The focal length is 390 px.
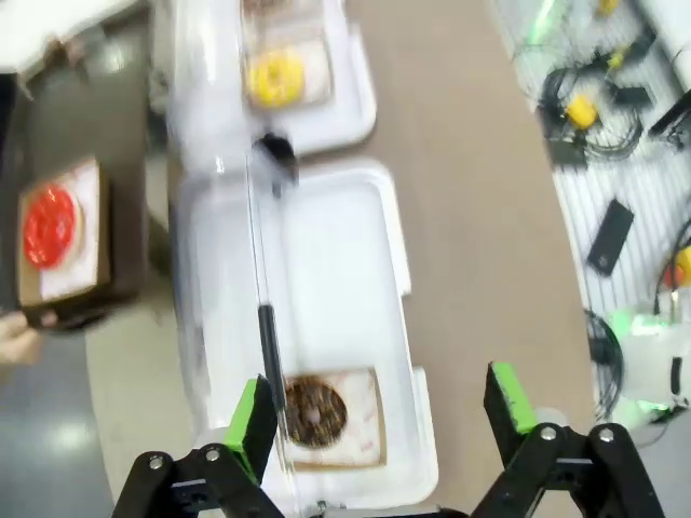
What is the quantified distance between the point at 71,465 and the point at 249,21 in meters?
2.087

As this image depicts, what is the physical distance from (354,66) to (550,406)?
57.4 cm

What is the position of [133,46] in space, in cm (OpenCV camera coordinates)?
(-26.2, -26.8, 38.2)

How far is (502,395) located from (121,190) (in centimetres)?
39.3

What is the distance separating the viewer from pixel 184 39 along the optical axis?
0.613 meters

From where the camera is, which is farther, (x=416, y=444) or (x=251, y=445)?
(x=416, y=444)

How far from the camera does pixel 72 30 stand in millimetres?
381

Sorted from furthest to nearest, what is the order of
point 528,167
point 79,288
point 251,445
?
point 528,167, point 79,288, point 251,445

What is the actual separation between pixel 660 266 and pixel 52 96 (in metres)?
1.087

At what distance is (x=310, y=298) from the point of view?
1.733 feet

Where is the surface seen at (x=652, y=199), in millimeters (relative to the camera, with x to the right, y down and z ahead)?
(640, -135, 628)

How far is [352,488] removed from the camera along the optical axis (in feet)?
1.535

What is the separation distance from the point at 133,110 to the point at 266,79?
0.804ft

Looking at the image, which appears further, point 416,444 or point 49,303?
point 416,444

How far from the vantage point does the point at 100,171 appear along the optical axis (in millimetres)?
345

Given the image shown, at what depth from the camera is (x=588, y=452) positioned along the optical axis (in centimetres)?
8.1

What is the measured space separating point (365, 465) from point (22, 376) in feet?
7.112

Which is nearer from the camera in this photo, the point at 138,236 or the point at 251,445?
the point at 251,445

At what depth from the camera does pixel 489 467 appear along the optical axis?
1.533ft

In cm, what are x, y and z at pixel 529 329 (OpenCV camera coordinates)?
(25.3, 9.1, 49.2)

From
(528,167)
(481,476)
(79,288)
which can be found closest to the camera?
(79,288)

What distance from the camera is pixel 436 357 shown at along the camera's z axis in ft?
1.645

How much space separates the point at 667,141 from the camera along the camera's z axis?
0.630 m
